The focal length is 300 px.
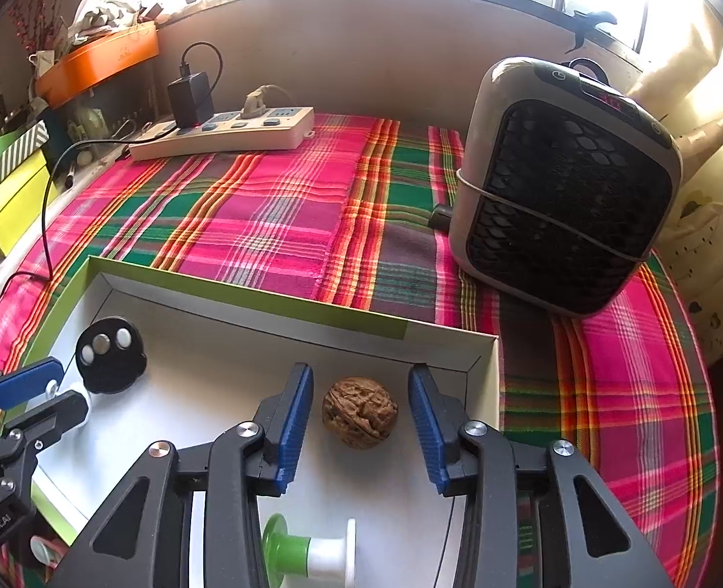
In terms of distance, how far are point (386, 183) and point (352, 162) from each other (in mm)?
47

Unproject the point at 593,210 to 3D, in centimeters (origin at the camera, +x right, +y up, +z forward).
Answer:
(10.6, 3.8, 10.4)

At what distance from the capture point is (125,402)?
11.8 centimetres

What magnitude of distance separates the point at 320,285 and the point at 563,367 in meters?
0.150

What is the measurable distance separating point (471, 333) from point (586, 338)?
11.2 centimetres

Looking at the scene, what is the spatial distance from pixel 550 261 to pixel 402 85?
1.143 feet

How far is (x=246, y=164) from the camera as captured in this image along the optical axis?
262mm

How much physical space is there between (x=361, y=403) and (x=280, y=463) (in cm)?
4.4

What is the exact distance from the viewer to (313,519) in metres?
0.097

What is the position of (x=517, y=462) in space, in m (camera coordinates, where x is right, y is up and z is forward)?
(0.043, -0.047, 0.066)

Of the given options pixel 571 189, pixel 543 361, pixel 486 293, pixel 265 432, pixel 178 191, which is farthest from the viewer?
pixel 178 191

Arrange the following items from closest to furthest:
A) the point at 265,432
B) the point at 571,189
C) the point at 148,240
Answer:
the point at 265,432
the point at 571,189
the point at 148,240

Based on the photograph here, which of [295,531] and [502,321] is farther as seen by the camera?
[502,321]

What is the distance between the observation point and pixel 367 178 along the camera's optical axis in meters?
0.247

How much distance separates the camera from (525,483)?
0.206 feet

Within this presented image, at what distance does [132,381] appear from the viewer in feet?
0.396

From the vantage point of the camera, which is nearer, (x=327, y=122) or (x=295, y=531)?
(x=295, y=531)

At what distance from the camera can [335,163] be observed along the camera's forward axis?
262 mm

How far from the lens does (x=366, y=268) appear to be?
0.594 feet

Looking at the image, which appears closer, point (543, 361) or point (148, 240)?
point (543, 361)

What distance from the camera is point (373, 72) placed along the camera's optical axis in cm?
34.0

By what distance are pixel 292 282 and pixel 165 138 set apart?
29.4 centimetres

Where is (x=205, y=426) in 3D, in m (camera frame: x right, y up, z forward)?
(-0.072, -0.062, 0.117)
